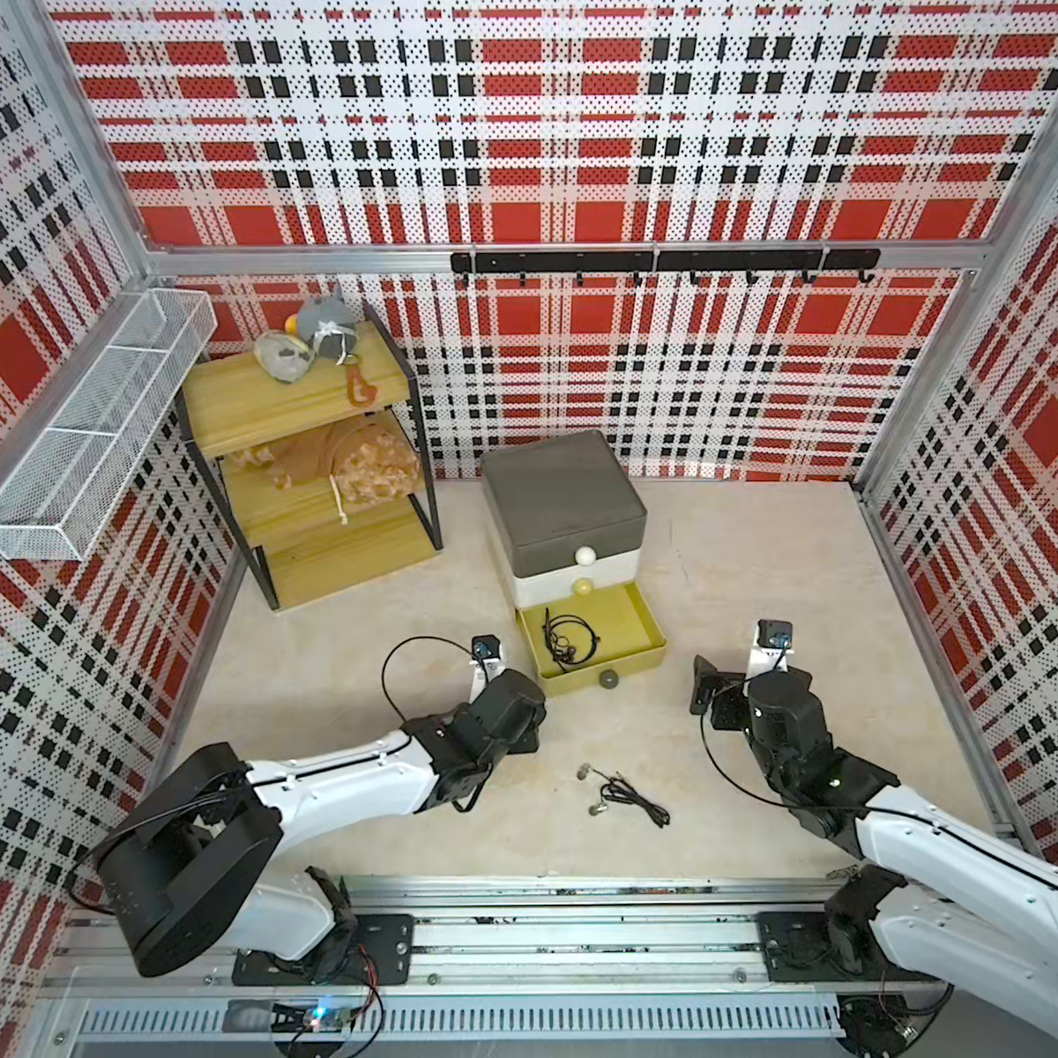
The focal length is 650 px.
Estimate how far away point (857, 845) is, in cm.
59.2
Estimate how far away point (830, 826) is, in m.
0.600
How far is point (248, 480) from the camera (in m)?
1.000
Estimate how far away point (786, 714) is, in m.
0.625
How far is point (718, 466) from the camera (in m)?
1.279
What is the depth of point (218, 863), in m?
0.427
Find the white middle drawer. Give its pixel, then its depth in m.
(548, 582), 0.929 m
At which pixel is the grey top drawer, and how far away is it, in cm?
(561, 499), 92.6 cm
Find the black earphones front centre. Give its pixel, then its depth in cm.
(616, 789), 86.7 cm
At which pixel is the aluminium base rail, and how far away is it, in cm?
(582, 960), 75.1 cm
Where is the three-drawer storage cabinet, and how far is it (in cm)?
(569, 524), 89.4 cm
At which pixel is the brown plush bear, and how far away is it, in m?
(374, 458), 0.904 m
